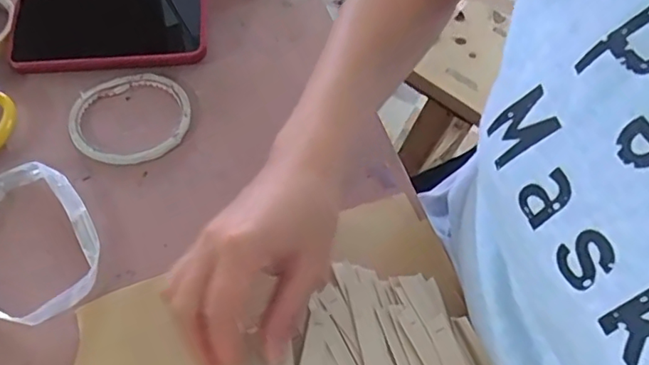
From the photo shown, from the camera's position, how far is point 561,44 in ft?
0.829

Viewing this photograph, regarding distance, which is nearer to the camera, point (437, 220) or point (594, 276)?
point (594, 276)

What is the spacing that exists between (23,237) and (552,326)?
0.333m

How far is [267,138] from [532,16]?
0.713 ft

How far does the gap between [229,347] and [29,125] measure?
25.9 cm

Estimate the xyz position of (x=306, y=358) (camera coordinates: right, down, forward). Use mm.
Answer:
(-11, 105, 332)

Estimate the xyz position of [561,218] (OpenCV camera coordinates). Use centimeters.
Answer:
(10.1, 1.5, 24.9)

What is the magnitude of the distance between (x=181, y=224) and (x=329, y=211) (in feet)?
0.386

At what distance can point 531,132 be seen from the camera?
0.854 ft

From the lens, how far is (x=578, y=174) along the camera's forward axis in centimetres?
24.2

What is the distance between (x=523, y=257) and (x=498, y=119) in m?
0.067

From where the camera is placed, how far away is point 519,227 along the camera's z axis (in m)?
0.271

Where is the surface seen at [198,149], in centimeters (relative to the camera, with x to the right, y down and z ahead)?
(-9.7, -2.6, 42.0)

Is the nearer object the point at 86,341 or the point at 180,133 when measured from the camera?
the point at 86,341

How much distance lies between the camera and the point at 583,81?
23.9cm

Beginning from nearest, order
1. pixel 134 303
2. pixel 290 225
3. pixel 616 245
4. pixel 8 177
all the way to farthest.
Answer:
pixel 616 245 < pixel 290 225 < pixel 134 303 < pixel 8 177

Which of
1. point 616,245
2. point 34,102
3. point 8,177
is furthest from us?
point 34,102

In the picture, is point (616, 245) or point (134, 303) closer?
point (616, 245)

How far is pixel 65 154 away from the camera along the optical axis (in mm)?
406

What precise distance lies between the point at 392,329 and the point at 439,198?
132 millimetres

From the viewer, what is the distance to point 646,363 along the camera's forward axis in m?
0.224

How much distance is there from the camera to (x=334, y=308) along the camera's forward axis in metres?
0.356

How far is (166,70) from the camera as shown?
1.496 ft
